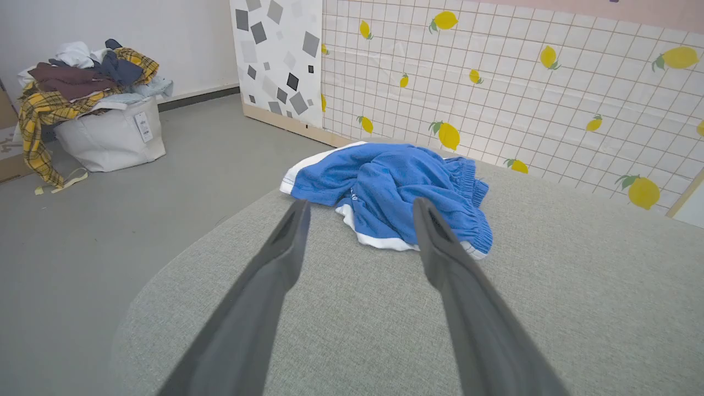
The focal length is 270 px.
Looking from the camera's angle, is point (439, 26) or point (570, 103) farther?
point (439, 26)

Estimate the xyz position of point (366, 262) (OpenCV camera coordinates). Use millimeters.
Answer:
(17, 74, 262)

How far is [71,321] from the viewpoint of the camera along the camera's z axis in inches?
22.35

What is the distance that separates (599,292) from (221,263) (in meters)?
0.37

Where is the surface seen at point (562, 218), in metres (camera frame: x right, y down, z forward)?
(0.274, 0.040, 0.336)

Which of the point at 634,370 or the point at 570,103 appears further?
the point at 570,103

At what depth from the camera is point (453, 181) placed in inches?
12.76

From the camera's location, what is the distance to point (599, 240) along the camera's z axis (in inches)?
11.82

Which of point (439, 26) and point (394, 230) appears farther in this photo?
point (439, 26)

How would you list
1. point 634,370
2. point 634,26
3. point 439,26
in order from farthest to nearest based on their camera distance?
1. point 439,26
2. point 634,26
3. point 634,370

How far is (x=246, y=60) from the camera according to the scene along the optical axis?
130.3 cm

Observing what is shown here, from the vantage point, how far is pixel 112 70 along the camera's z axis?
88.8 centimetres

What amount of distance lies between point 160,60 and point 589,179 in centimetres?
200.2

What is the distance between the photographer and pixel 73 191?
3.102 feet

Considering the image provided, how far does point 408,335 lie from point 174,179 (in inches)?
44.06

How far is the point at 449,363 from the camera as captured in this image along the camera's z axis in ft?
0.63

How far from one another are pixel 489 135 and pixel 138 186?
1.28m

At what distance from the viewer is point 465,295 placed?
0.07 metres

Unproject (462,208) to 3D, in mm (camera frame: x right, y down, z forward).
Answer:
(109, 21, 256)

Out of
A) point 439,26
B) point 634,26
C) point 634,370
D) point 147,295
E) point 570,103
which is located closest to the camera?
point 634,370

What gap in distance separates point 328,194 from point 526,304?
8.90 inches

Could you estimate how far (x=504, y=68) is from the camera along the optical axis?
2.594 feet

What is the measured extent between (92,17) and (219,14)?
0.63m
